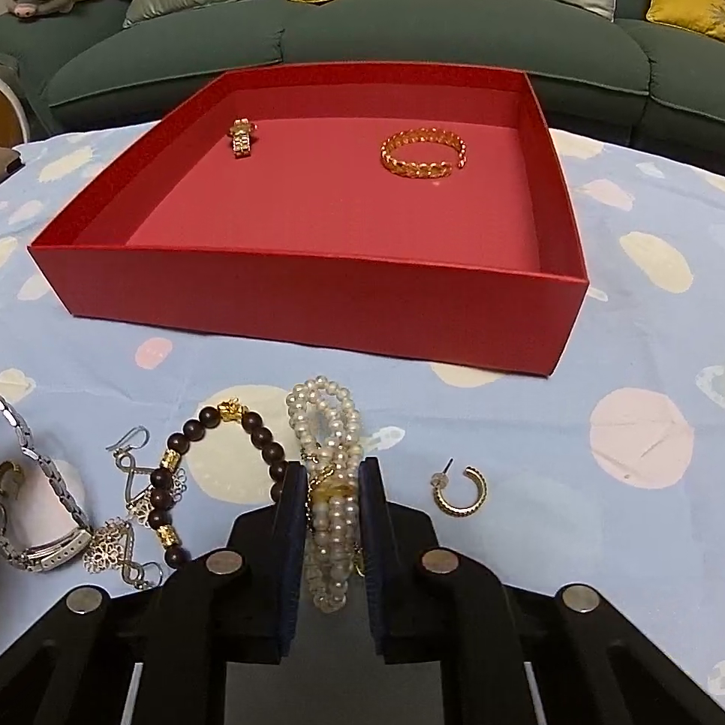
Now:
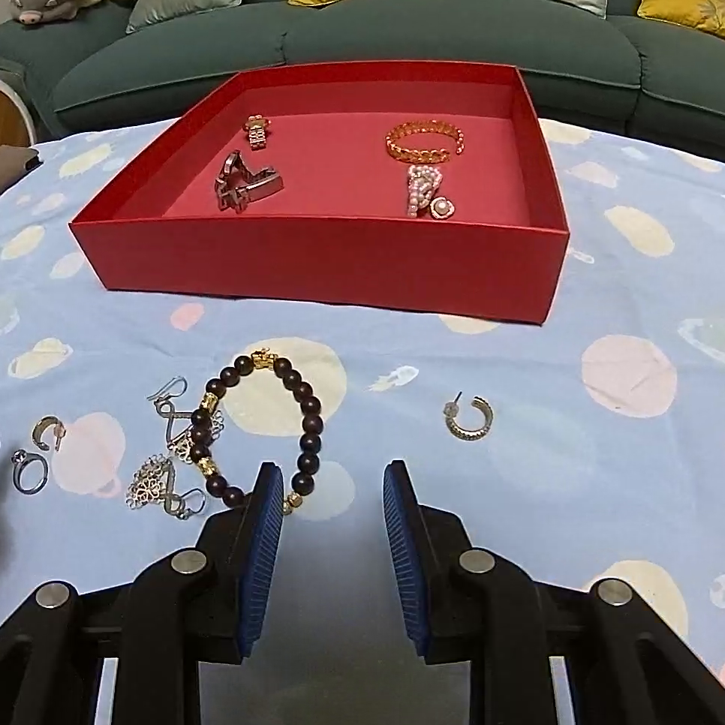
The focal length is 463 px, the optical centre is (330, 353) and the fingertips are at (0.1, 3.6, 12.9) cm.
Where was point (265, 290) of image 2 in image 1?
[238, 327]
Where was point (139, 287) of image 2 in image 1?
[104, 316]
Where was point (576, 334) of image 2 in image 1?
[585, 388]
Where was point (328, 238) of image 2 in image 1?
[309, 269]
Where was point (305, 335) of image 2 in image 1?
[279, 384]
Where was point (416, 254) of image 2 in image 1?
[408, 292]
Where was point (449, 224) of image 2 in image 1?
[445, 266]
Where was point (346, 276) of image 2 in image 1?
[328, 315]
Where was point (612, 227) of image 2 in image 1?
[627, 256]
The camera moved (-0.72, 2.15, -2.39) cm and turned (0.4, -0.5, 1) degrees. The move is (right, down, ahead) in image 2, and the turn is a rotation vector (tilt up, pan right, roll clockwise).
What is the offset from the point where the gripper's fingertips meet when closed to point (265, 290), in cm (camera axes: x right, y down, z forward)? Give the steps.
Same point in image 1: (238, 327)
Lens distortion: small
Without the rotation = (238, 327) rotated by (-0.4, 0.5, -1) degrees = (242, 332)
Disparity in y = 332 - 290 = 42 px
Pixels from centre = 332 - 353 = -21 px
Depth = (focal length × move down - pixels from centre × move ahead) / disparity = (463 × 2.15 - (-21) × (-2.39)) / 42 = (995.45 - 50.19) / 42 = 945.26 / 42 = 22.5 cm
Right of the camera = (x - centre x) × depth / focal length = (265 - 330) × 22.5 / 463 = -3.2 cm
Down from the camera = (y - centre y) × depth / focal length = (290 - 353) × 22.5 / 463 = -3.1 cm
Offset = (right, down, depth) - fingertips = (-3.2, -3.1, 22.5) - (0.1, 3.6, 12.9) = (-3.3, -6.7, 9.6) cm
Between the fingers? no
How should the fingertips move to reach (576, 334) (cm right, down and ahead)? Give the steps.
Same point in image 1: (585, 388)
Lens distortion: too large to triangulate
Depth by eye ≈ 18.6 cm
Right of the camera ≈ 11.0 cm
Down from the camera ≈ -0.8 cm
Offset = (right, down, depth) - fingertips = (11.0, -0.8, 18.6) - (0.1, 3.6, 12.9) = (10.9, -4.4, 5.7) cm
Between the fingers? no
